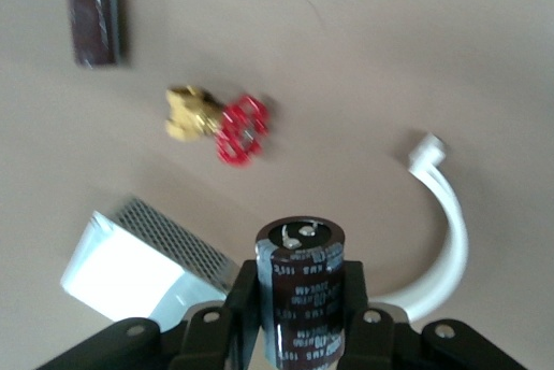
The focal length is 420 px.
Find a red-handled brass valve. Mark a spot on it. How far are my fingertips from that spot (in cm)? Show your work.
Where the fingertips would meet: at (301, 298), depth ≈ 16.4 cm
Red-handled brass valve: at (236, 125), depth ≈ 28.0 cm
Ahead = object depth - fingertip depth = 28.0 - 16.4 = 11.6 cm
Right of the fingertips ≈ -5.1 cm
Down from the fingertips ≈ -7.3 cm
Straight-line distance = √(ahead² + right² + down²) = √(11.6² + (-5.1)² + (-7.3)²) = 14.6 cm
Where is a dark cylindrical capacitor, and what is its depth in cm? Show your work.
Pixel: (299, 250)
Edge pixels: (260, 295), (341, 296)
Apparent span = √((341 - 260)² + (296 - 295)²) = 81 px
Physical span ≈ 2.6 cm
Depth = focal length × physical span / apparent span = 420 × 2.6 / 81 = 13.5 cm
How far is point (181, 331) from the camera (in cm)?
11.8
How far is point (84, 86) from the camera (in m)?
0.33
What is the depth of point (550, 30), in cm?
26.9
